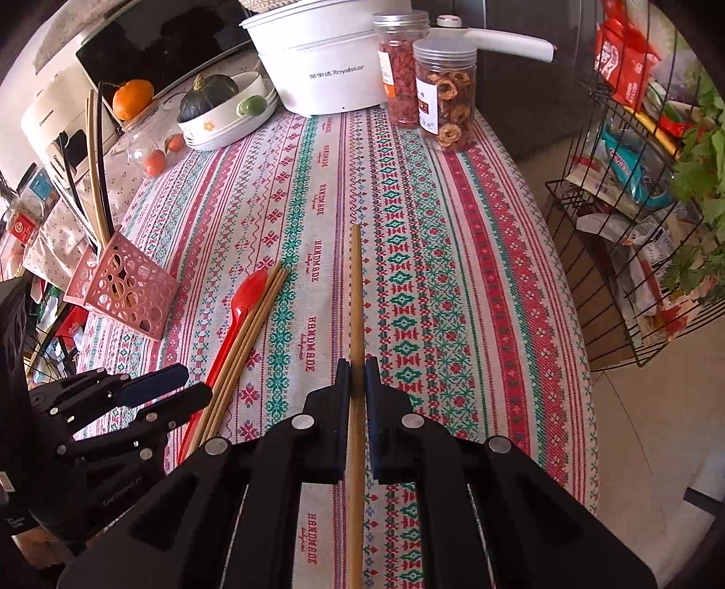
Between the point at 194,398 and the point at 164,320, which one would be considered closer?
the point at 194,398

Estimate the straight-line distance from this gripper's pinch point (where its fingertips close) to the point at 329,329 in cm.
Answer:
7.5

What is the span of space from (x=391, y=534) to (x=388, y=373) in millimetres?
110

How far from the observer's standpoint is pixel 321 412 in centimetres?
8.4

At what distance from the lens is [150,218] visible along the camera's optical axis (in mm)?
321

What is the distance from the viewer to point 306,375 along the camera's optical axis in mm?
188

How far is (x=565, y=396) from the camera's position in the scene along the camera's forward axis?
138mm

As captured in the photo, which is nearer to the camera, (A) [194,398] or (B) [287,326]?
(A) [194,398]

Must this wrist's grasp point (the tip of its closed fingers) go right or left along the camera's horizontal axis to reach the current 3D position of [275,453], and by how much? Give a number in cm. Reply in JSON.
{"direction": "left", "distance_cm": 2.3}

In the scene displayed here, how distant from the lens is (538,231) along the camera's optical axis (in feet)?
0.647

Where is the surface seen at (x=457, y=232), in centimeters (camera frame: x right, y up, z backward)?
(8.2, 5.4, -21.2)

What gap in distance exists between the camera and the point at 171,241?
285 mm

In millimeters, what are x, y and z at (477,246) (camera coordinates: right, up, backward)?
(95, 42, -203)

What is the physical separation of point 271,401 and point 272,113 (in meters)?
0.412

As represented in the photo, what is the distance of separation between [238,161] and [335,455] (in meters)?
0.380

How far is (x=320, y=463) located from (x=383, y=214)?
211 millimetres

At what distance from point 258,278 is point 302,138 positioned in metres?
0.209

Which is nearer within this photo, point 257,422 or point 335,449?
point 335,449

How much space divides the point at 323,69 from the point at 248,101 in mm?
106

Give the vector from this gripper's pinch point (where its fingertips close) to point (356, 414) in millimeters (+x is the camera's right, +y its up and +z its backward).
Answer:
(-2, -16, 10)

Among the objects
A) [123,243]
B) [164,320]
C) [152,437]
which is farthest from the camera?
[164,320]

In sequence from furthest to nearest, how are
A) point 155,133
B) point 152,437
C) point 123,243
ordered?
point 155,133 > point 123,243 > point 152,437

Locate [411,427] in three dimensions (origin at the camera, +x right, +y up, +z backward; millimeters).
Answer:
(16, -37, -74)

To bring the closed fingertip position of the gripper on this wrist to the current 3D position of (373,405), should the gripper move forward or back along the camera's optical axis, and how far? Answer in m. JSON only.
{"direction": "back", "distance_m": 0.041}

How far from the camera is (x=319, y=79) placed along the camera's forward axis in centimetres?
25.5

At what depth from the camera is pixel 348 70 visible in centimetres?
24.3

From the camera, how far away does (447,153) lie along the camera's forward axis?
0.257 m
